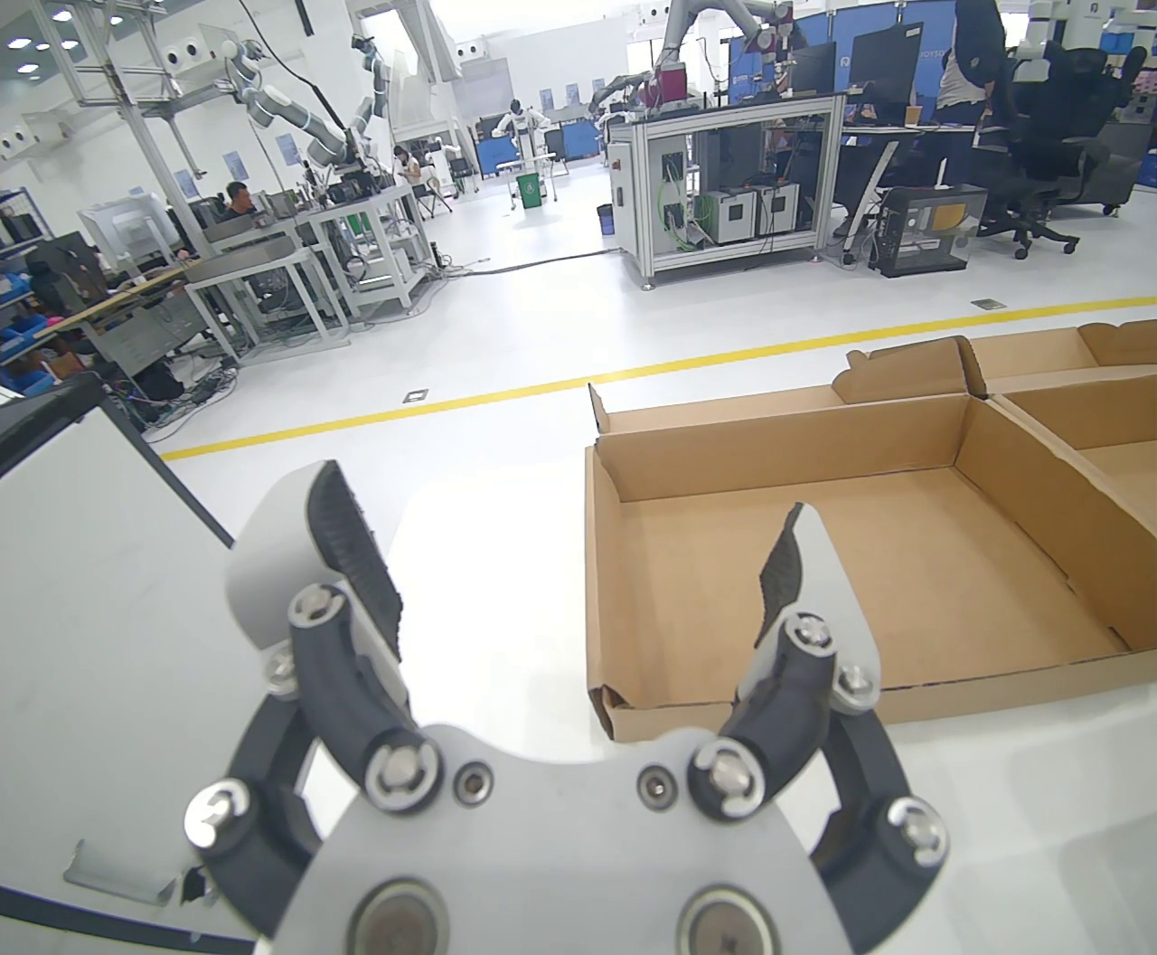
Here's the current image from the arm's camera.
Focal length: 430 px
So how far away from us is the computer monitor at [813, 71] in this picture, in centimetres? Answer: 259.4 cm
